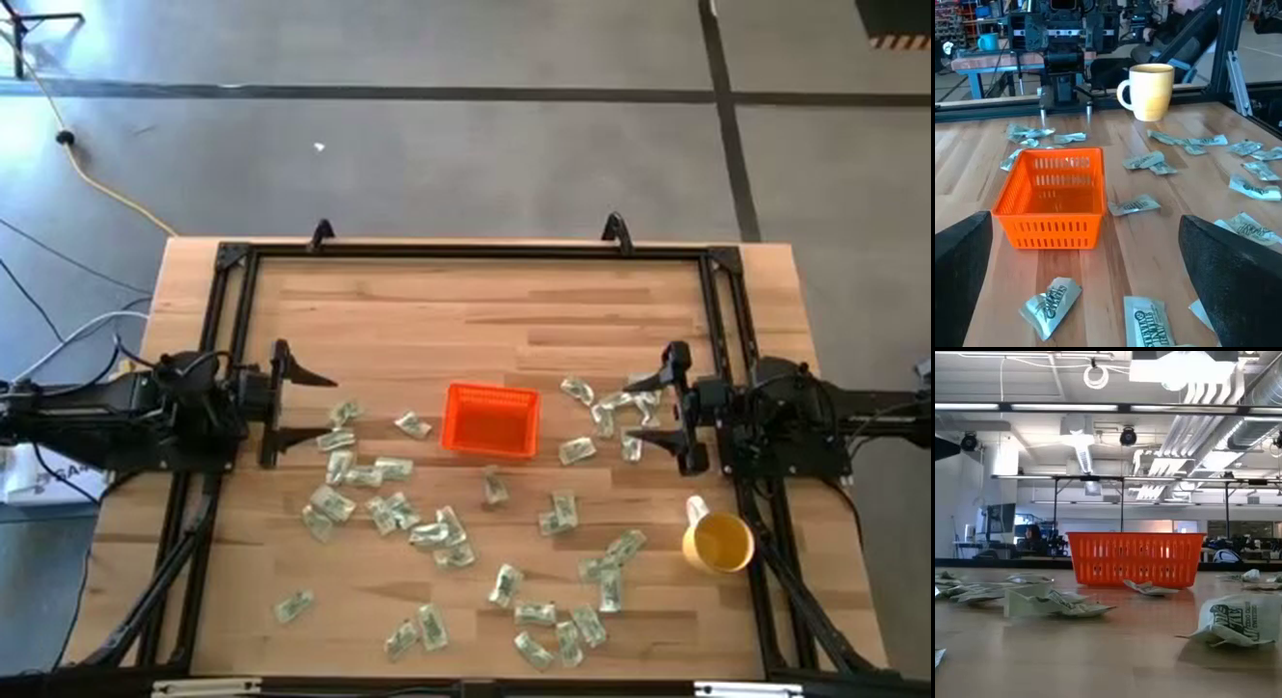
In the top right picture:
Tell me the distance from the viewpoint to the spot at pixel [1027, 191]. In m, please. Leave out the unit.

0.414

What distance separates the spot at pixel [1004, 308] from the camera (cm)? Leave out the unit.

26.9

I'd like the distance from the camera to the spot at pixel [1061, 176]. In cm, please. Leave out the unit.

43.4

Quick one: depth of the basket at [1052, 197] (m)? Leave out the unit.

0.426

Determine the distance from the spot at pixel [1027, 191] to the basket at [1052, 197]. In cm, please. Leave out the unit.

3.4

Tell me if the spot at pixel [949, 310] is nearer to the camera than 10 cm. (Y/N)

Y

